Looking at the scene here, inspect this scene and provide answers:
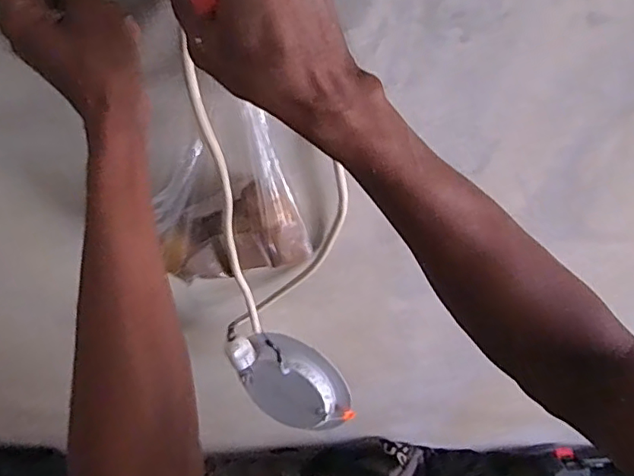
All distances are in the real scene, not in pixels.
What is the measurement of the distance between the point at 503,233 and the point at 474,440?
1128 millimetres

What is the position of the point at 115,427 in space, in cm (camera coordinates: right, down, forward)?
(-11.8, 11.1, 32.0)

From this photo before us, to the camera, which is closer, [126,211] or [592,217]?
[126,211]

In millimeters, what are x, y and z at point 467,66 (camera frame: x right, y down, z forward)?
(117, -133, 427)

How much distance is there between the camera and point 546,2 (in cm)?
38.1

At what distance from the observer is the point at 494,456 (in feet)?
4.28

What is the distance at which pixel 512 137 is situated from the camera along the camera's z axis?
1.587 feet

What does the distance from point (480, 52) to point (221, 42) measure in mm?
219

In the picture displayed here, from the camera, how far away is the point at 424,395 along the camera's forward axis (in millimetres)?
1327

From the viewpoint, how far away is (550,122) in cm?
47.5

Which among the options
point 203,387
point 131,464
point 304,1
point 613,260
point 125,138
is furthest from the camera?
point 203,387

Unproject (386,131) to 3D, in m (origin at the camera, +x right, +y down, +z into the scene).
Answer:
(0.039, -0.059, 0.307)

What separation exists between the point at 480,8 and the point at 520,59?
0.188ft

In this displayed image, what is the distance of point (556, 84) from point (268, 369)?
0.49 m

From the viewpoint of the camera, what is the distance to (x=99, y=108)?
0.34 meters

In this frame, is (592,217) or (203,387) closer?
(592,217)

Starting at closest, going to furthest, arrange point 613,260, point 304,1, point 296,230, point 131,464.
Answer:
point 304,1, point 131,464, point 296,230, point 613,260

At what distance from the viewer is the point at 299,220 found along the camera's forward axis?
0.53 metres

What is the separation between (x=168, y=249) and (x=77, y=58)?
9.08 inches

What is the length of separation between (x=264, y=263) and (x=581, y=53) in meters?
0.33

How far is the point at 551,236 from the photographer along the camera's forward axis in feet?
1.99

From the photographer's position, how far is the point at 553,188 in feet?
1.76

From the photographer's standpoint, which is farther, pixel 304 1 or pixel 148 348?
pixel 148 348
